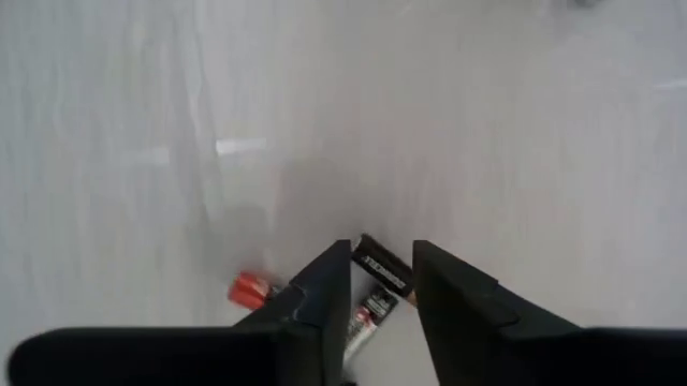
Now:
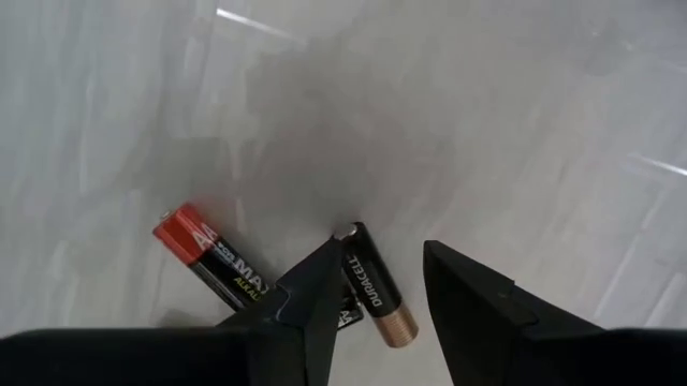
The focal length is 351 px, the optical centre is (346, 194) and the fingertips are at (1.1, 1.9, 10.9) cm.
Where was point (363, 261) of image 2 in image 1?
[376, 258]
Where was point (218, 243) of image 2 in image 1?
[270, 287]
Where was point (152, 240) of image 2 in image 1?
[226, 301]
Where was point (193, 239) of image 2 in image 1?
[255, 291]
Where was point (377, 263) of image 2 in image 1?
[389, 257]
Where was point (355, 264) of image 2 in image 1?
[370, 261]
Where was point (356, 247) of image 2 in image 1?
[366, 251]
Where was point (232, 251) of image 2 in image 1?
[278, 287]
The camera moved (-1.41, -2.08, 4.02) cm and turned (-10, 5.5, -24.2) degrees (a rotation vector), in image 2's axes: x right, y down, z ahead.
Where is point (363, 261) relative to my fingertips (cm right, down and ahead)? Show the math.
Same point in image 1: (376, 258)
Lens distortion: small
Corrected for the turn = (376, 258) rotated by (10, -5.5, 24.2) degrees = (327, 197)
Parallax in y = 197 − 261 = -64 px
Pixels from centre = 197 − 194 = 3 px
Depth = (focal length × move down − pixels from centre × move ahead) / parallax = (351 × (-2.08) − 3 × 4.02) / (-64) = (-730.08 − 12.06) / (-64) = -742.14 / (-64) = 11.6 cm
Right of the camera = (x − centre x) × depth / focal length = (363 − 346) × 11.6 / 351 = 0.6 cm
Down from the camera = (y − centre y) × depth / focal length = (261 − 194) × 11.6 / 351 = 2.2 cm
From the fingertips = (right, down, depth) − fingertips = (0.6, 2.2, 11.6) − (1.1, 1.9, 10.9) = (-0.5, 0.3, 0.7) cm
Between the fingers? maybe
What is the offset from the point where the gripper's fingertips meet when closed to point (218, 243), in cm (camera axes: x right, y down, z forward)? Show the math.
Same point in image 1: (270, 287)
Lens distortion: small
Corrected for the turn = (270, 287) rotated by (10, -5.5, 24.2) degrees = (218, 181)
Parallax in y = 181 − 243 = -62 px
Pixels from centre = 181 − 194 = -13 px
Depth = (focal length × move down − pixels from centre × move ahead) / parallax = (351 × (-2.08) − (-13) × 4.02) / (-62) = (-730.08 − (-52.26)) / (-62) = -677.82 / (-62) = 10.9 cm
Right of the camera = (x − centre x) × depth / focal length = (218 − 346) × 10.9 / 351 = -4.0 cm
Down from the camera = (y − centre y) × depth / focal length = (243 − 194) × 10.9 / 351 = 1.5 cm
From the fingertips = (right, down, depth) − fingertips = (-4.0, 1.5, 10.9) − (1.1, 1.9, 10.9) = (-5.1, -0.4, 0.0) cm
Between the fingers? no
